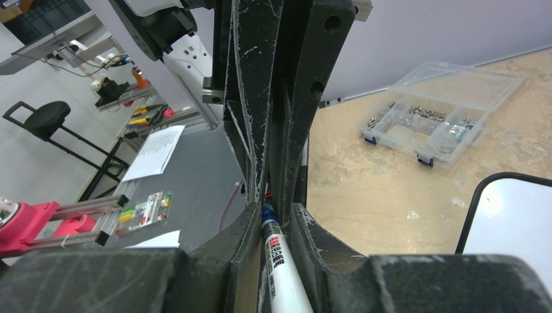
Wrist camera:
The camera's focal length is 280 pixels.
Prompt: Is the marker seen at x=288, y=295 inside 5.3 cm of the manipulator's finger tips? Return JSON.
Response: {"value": false}

